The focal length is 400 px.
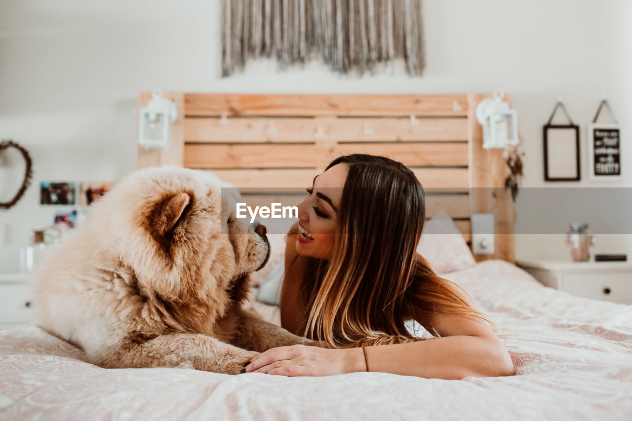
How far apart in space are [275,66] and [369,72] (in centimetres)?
73

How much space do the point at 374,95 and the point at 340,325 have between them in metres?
2.40

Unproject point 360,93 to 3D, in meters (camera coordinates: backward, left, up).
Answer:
(-3.13, -0.35, 0.92)

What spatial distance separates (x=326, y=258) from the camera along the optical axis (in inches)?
43.4

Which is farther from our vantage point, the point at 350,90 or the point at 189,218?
the point at 350,90

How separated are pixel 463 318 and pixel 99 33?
3.36m

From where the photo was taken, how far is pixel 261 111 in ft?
9.79

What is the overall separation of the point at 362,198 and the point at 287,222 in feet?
5.32

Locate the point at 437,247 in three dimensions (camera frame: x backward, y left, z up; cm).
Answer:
(-261, -79, -24)

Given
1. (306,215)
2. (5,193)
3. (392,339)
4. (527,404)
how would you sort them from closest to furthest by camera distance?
(527,404)
(392,339)
(306,215)
(5,193)

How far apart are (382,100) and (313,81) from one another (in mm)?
560

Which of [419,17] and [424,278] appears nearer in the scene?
[424,278]

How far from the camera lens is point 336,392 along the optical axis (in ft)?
1.97

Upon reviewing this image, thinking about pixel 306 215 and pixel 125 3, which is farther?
pixel 125 3

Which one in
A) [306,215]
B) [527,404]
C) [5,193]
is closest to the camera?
[527,404]

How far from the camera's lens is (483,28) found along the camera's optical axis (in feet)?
10.6

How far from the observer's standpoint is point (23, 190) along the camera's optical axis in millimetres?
2887

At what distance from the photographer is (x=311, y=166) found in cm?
298

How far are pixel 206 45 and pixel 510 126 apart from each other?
2342 millimetres

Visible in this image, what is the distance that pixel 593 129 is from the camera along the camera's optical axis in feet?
10.5

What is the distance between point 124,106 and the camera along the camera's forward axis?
3.05m

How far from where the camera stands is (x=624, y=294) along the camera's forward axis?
2.57m

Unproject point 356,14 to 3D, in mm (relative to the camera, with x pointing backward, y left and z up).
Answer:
(-3072, -311, 1496)
